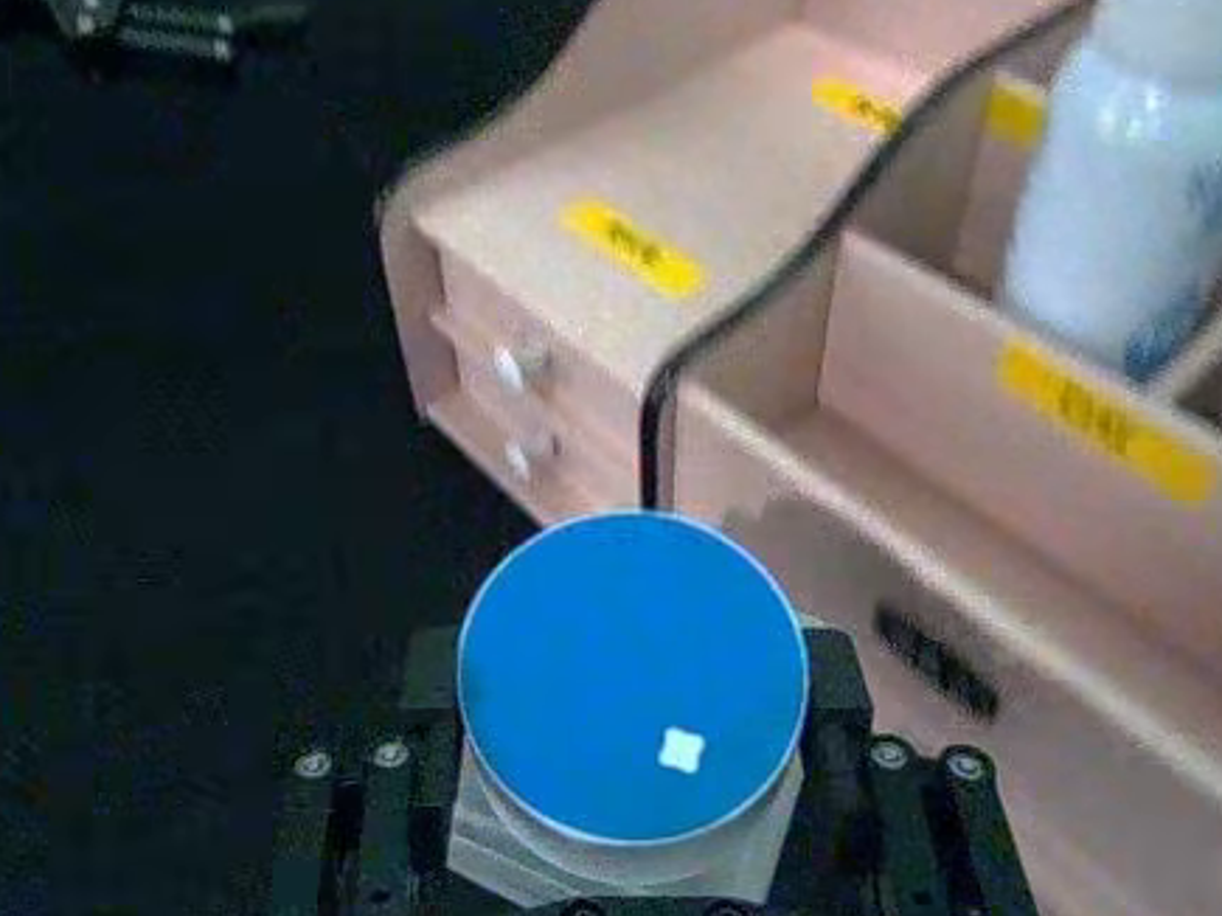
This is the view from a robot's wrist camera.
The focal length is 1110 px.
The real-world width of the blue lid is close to 4.5 cm.
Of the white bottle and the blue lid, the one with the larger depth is the white bottle.
